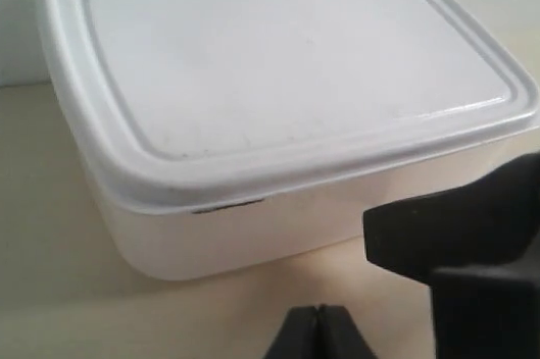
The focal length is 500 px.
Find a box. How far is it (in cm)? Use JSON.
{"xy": [284, 120], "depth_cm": 17.3}
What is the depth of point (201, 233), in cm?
15.9
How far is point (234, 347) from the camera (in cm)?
18.5
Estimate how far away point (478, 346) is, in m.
0.084
